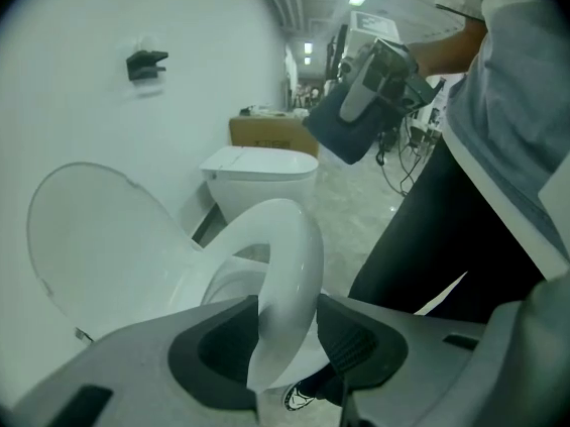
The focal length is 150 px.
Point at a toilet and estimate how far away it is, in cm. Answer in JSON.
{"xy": [242, 177], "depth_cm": 78.4}
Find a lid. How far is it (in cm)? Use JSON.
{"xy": [282, 165], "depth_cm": 82.9}
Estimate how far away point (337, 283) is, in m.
0.84
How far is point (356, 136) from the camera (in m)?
0.15
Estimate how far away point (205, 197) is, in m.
1.05
